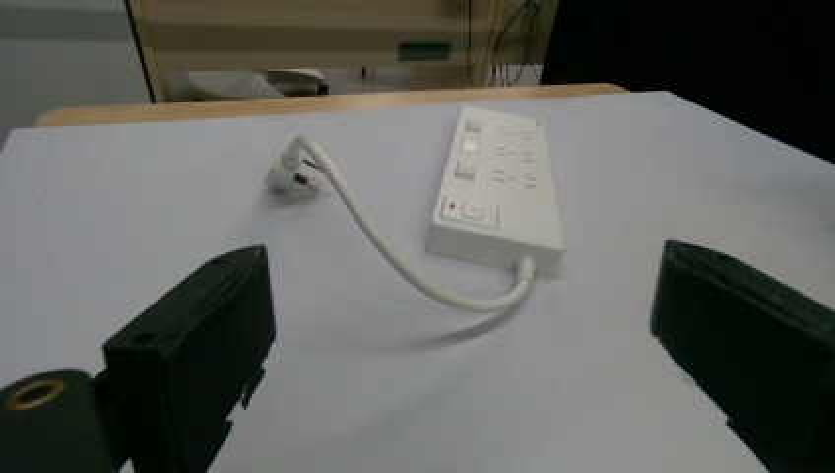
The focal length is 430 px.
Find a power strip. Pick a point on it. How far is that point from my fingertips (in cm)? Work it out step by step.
Where the fingertips would meet: pixel (456, 261), depth ≈ 11.2 cm
Power strip: pixel (497, 225), depth ≈ 27.2 cm
Forward = object depth - fingertip depth = 27.2 - 11.2 = 16.0 cm
Right of the fingertips ≈ 4.1 cm
Down from the fingertips ≈ -1.3 cm
Total distance = sqrt(forward^2 + right^2 + down^2) = sqrt(16.0^2 + 4.1^2 + (-1.3)^2) = 16.6 cm
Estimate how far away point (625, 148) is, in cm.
46.7
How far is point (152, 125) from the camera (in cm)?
37.4
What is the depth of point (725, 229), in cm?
35.5
